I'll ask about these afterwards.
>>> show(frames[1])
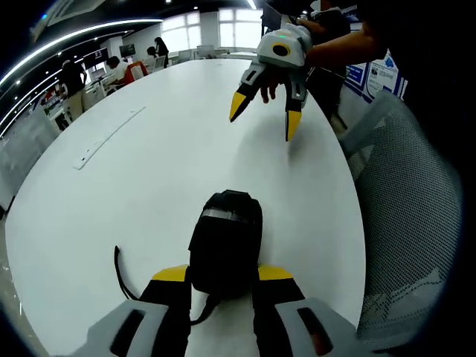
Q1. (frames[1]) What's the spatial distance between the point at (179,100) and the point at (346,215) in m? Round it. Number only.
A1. 0.52

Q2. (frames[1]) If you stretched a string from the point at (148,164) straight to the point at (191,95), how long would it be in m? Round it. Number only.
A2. 0.33

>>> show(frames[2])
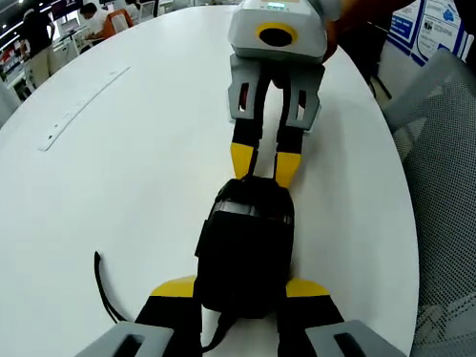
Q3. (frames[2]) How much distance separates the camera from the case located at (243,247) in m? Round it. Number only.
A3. 0.09

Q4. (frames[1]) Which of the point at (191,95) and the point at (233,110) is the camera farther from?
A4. point at (191,95)

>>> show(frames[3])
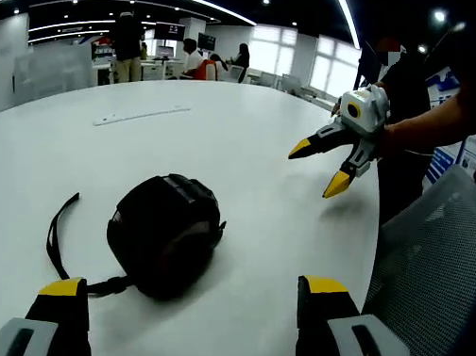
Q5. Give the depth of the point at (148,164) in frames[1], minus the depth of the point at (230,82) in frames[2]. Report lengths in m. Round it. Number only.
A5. -0.07

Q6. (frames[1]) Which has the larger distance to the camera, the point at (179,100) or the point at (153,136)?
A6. point at (179,100)

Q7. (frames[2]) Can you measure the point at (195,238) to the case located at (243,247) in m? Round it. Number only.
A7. 0.10

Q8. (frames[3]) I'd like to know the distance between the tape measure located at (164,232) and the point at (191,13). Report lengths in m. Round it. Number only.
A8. 7.63

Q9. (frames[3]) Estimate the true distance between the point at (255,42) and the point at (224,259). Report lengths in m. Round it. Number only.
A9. 7.27

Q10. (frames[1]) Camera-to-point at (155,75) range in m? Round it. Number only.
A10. 0.83

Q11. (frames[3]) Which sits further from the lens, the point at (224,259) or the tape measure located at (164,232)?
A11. point at (224,259)

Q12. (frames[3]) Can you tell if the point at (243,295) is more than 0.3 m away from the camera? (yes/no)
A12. no

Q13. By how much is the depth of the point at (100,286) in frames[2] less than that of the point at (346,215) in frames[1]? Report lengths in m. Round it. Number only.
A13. 0.05

